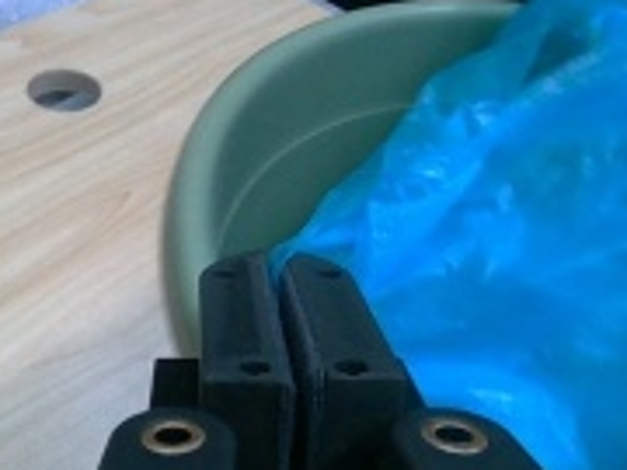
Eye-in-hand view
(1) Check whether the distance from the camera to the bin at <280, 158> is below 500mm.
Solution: Yes
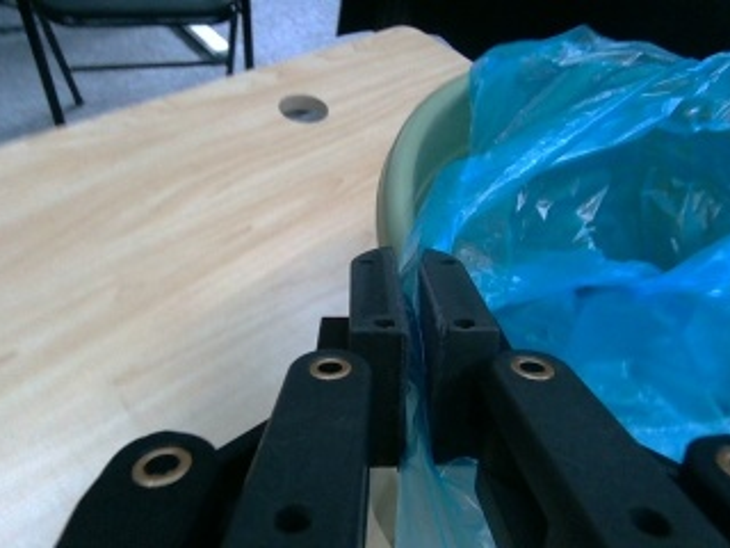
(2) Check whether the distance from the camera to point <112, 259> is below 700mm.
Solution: Yes
